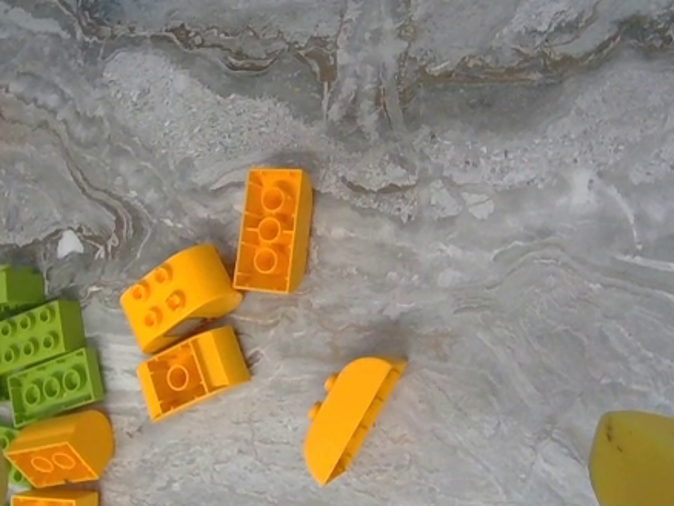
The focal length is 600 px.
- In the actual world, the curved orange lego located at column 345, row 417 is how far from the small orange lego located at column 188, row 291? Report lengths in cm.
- 9.9 cm
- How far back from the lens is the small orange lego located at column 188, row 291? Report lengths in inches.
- 12.0 in
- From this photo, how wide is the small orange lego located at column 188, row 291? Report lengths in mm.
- 39 mm
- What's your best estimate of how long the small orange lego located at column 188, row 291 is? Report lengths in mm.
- 59 mm
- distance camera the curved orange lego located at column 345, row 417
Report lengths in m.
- 0.269 m
